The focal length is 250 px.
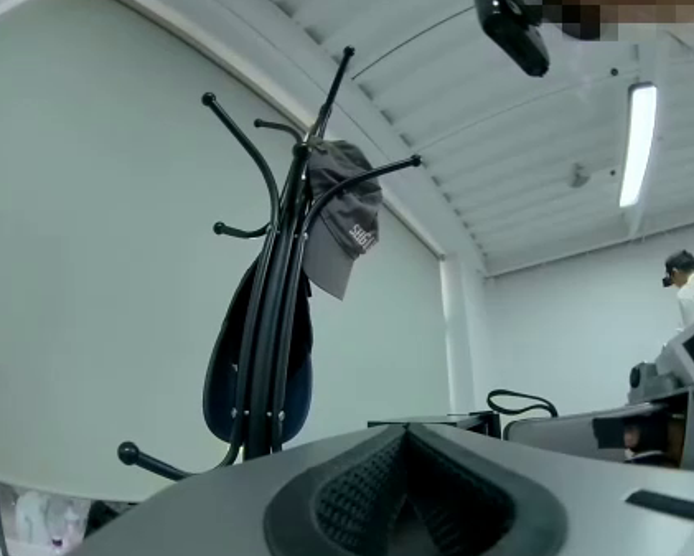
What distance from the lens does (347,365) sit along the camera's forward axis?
121.6 centimetres

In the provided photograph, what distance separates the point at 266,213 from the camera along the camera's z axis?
1.147m

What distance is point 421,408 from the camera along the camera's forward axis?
153.7 cm

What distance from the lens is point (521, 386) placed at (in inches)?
83.85

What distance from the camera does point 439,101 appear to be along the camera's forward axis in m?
1.473

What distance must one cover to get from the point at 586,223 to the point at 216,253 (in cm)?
337.5

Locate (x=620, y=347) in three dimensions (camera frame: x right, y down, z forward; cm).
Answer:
(274.2, 64.4, 152.2)

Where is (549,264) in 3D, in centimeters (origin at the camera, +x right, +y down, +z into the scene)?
(247.4, -23.2, 245.4)

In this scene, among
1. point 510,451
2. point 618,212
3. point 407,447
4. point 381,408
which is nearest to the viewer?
point 510,451

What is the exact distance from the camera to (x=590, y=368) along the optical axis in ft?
5.496

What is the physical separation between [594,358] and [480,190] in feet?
7.006

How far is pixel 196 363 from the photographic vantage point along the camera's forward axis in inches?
30.18

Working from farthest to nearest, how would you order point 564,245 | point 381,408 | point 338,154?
point 564,245 > point 381,408 > point 338,154

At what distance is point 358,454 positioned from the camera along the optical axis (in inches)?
2.97

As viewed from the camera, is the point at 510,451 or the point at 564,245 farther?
the point at 564,245

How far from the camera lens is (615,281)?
1787 mm

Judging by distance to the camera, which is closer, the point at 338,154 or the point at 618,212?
the point at 338,154

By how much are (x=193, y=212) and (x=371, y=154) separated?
48.72 inches

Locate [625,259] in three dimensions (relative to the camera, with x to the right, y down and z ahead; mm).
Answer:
(3112, -326, 1767)

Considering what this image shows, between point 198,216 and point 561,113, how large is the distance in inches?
89.41

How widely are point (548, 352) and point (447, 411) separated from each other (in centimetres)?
143.6

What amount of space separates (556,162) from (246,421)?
2.550 m

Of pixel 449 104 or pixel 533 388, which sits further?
pixel 533 388
